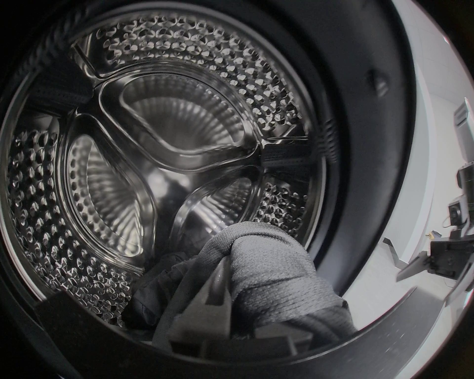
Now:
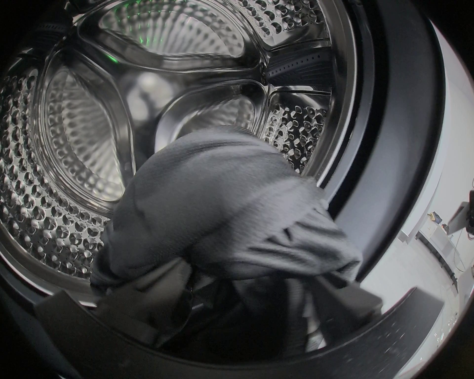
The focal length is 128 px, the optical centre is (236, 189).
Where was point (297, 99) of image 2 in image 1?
[284, 181]
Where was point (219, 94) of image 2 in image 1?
[225, 179]
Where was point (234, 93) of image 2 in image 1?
[236, 177]
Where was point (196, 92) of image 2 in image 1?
[208, 183]
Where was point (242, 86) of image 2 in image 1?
[242, 170]
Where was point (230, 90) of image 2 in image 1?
[234, 175]
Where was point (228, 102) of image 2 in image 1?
[232, 184]
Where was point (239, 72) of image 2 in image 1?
[240, 160]
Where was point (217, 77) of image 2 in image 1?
[223, 167]
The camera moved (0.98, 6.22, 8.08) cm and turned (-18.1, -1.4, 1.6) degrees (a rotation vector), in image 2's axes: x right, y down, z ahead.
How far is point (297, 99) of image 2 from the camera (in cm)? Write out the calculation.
Match in image 1: (284, 181)
Lens distortion: too large to triangulate
Estimated depth ≈ 20.4 cm
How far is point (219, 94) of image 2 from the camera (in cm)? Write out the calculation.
Match in image 1: (225, 179)
Lens distortion: too large to triangulate
Estimated depth ≈ 20.5 cm
